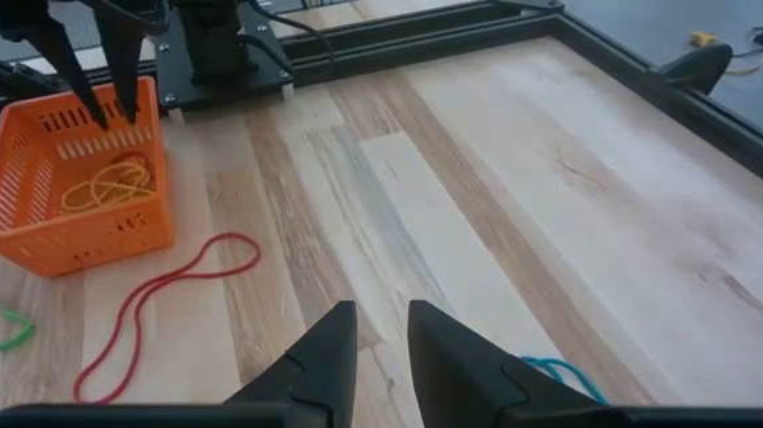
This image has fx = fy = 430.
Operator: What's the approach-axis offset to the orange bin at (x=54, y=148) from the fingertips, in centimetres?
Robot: 26.2 centimeters more.
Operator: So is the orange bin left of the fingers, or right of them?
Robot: left
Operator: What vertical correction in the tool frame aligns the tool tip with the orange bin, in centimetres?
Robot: Moving 0.5 centimeters up aligns it.
